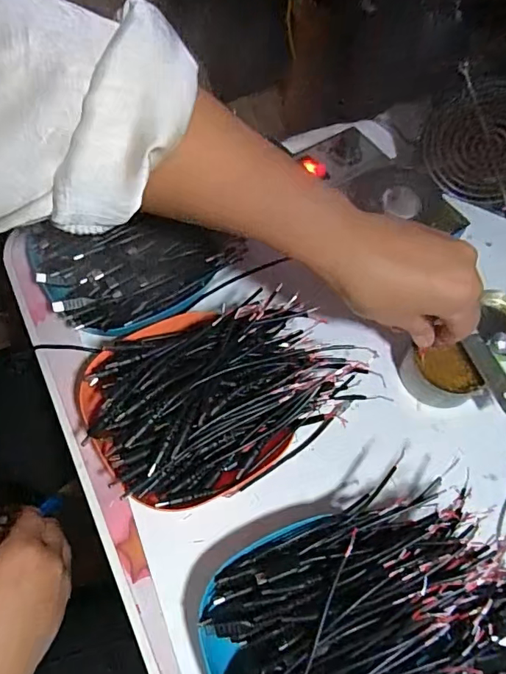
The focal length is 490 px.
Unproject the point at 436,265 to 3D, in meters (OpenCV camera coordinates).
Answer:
(0.107, -0.040, 0.298)

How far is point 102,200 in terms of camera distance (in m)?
0.262

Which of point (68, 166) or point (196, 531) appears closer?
point (68, 166)

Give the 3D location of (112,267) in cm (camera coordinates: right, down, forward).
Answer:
(-10.9, -5.1, 38.0)

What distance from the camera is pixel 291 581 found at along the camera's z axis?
0.930 feet

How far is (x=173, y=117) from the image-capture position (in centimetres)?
24.4

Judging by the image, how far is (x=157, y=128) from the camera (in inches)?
9.53

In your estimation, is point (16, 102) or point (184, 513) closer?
point (16, 102)

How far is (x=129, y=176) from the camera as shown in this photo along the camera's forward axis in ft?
0.831

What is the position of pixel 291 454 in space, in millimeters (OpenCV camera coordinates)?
(29, 91, 360)

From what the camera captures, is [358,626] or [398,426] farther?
[398,426]

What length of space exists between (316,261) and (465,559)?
0.653 ft

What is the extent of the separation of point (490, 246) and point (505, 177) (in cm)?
6.0

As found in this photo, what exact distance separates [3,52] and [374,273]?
0.212 m

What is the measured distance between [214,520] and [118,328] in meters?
0.160

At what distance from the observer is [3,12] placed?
225 mm

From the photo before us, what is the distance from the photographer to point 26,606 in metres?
0.301

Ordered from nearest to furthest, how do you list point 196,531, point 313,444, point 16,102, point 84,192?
1. point 16,102
2. point 84,192
3. point 196,531
4. point 313,444

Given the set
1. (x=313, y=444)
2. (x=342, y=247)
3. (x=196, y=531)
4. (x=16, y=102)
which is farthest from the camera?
(x=313, y=444)

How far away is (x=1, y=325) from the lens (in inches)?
25.01

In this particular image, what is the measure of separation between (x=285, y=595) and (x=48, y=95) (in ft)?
0.963

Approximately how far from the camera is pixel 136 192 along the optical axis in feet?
0.855

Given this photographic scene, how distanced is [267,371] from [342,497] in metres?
0.109
